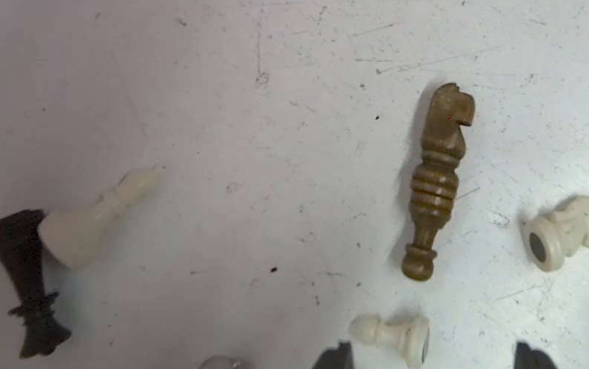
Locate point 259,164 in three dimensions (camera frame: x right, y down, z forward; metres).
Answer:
(-0.011, -0.008, 0.189)

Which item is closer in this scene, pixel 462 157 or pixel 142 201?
pixel 462 157

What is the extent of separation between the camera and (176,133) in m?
0.194

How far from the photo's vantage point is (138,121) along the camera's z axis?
0.197 m

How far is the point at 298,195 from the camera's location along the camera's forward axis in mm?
186

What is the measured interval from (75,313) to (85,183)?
40 millimetres

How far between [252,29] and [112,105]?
0.055 m

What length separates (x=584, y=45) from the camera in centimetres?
16.7

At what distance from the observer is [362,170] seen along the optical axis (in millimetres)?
182

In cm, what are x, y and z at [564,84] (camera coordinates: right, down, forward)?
(10.2, -3.4, 16.9)

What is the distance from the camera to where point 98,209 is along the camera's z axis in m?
0.187

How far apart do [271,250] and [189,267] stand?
0.028m

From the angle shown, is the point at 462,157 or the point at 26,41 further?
the point at 26,41

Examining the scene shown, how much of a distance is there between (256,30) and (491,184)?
0.338 feet

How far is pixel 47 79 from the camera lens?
20.3cm

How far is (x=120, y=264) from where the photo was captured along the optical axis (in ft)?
0.645

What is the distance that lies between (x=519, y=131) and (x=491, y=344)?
7.2cm

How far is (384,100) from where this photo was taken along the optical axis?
181mm

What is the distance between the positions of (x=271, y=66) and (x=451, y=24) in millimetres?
69

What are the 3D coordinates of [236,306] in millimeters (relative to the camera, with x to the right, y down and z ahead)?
(-17, 37, 189)
